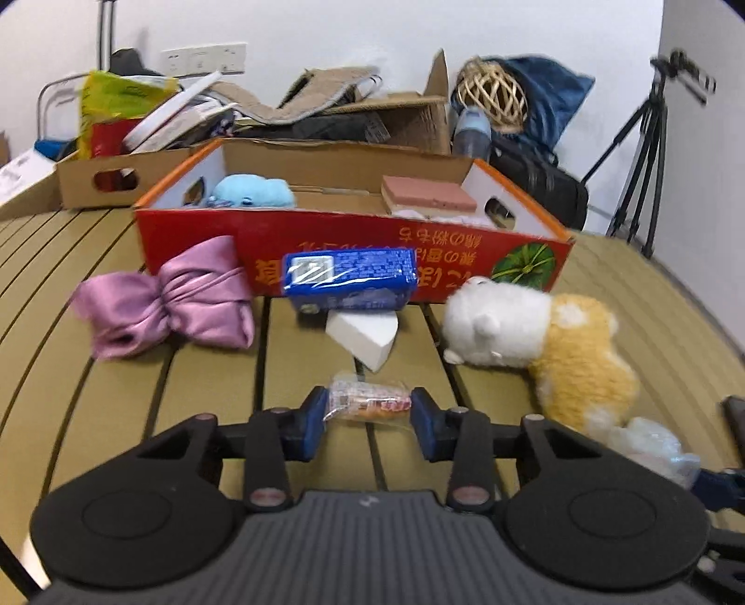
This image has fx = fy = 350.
Prompt: Rotating the image by a full turn, which half holds the purple satin bow, left or right?
Response: left

Prompt: If the robot was trying to centre the purple satin bow, did its aim overshoot to the right?
Response: yes

